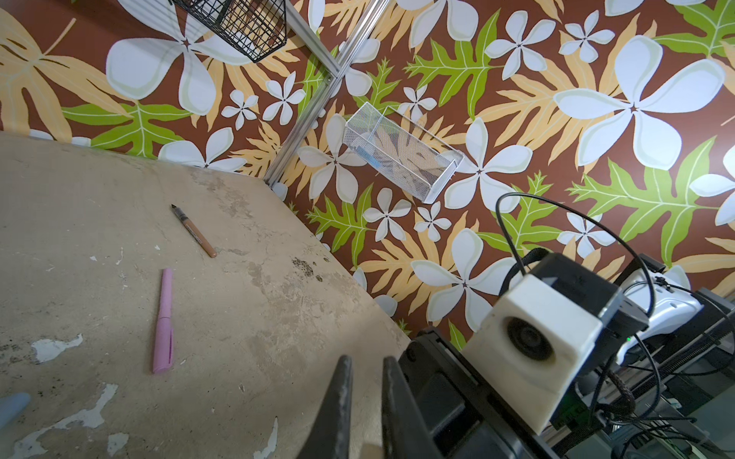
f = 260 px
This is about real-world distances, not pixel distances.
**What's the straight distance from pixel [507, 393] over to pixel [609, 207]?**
64.1 cm

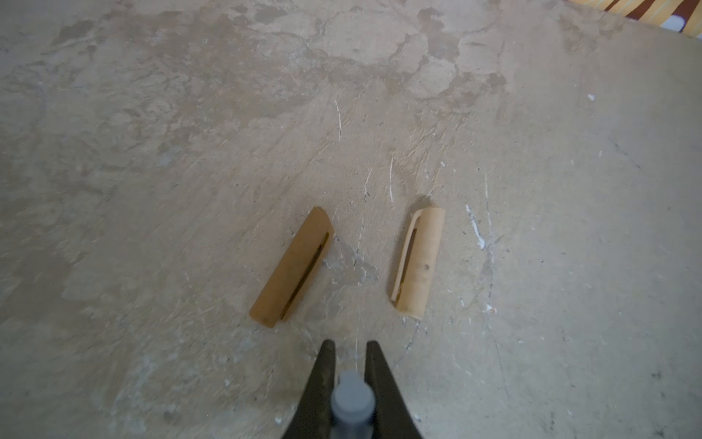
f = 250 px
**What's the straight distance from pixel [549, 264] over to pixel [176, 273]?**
20.8 cm

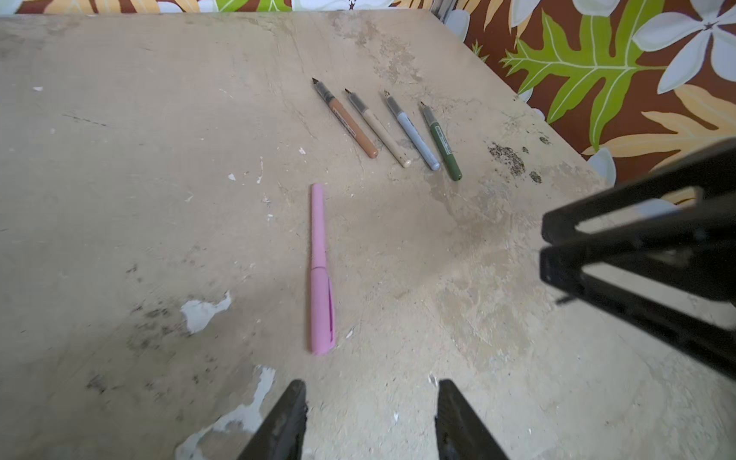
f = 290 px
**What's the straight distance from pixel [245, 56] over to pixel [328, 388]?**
33.9 cm

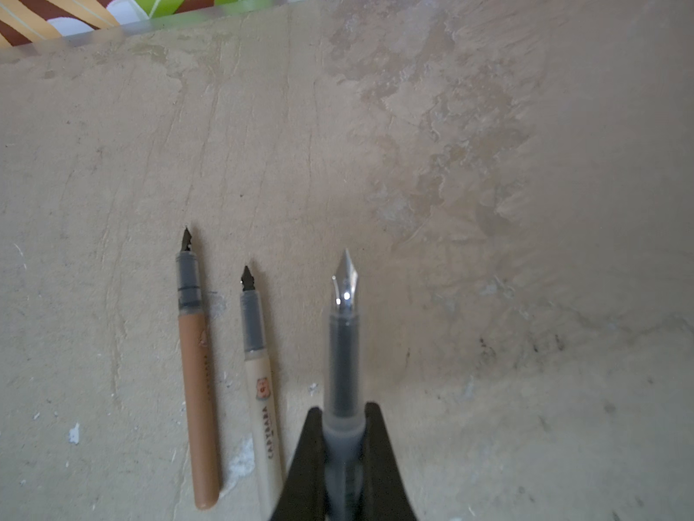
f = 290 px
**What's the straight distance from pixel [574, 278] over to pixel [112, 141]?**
27.1 cm

